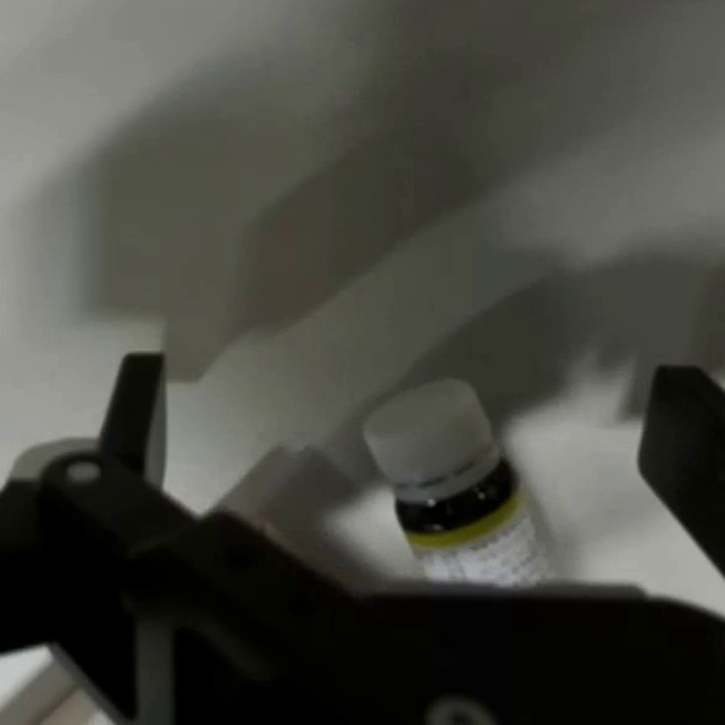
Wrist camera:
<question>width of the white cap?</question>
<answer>0.8 in</answer>
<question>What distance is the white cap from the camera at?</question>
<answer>6.2 in</answer>
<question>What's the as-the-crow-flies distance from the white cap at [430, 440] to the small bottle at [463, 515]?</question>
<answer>0.6 in</answer>
